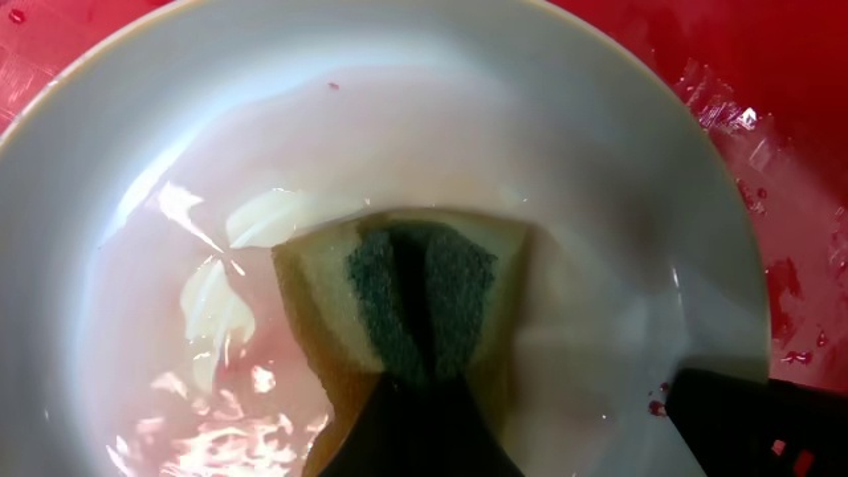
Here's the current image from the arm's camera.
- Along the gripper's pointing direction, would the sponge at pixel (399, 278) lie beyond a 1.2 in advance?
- no
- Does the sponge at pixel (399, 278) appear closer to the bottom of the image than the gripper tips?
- no
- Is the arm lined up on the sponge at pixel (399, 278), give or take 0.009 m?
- no
